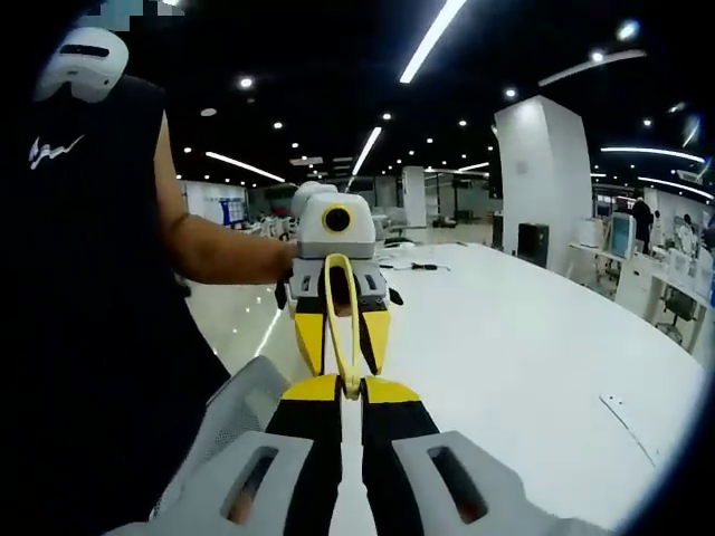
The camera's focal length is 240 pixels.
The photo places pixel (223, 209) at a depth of 532.7cm.
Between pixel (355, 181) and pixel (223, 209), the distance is 347.8cm.
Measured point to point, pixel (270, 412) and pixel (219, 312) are 324.5cm apart.
